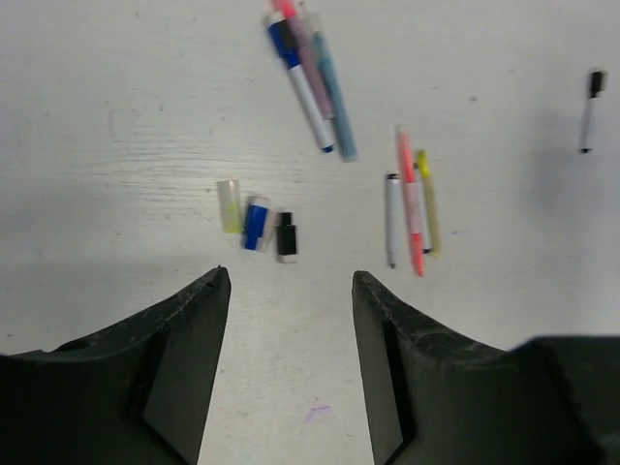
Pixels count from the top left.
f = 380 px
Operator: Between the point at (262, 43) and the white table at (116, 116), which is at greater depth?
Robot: point at (262, 43)
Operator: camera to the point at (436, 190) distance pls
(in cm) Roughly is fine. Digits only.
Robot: 38
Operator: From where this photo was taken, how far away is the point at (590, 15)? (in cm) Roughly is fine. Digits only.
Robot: 48
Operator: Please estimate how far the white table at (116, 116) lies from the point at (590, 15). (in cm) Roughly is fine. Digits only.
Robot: 58
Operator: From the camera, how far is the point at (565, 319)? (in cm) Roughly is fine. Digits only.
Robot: 51
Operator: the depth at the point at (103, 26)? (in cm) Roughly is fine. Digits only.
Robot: 24
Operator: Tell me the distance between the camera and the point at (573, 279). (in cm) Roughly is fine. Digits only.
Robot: 51
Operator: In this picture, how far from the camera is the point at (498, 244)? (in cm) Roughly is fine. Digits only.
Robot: 43
